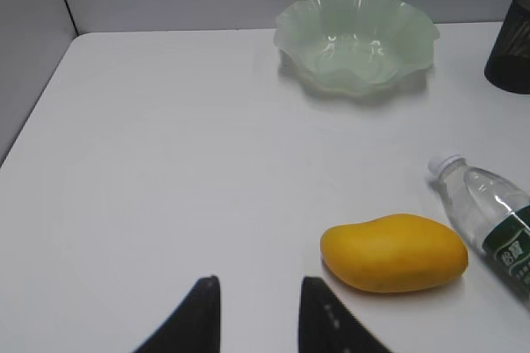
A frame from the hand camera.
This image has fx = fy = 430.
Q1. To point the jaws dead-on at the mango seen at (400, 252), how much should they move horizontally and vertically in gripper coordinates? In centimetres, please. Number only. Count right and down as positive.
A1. [11.6, 9.2]

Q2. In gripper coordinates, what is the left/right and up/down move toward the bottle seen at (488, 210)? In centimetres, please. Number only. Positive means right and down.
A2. [20.0, 7.2]

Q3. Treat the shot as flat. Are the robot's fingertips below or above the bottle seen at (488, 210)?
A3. below

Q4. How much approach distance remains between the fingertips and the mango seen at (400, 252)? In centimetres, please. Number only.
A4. 20.6

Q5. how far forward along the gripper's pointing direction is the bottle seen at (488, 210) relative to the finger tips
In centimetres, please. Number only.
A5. 24.5

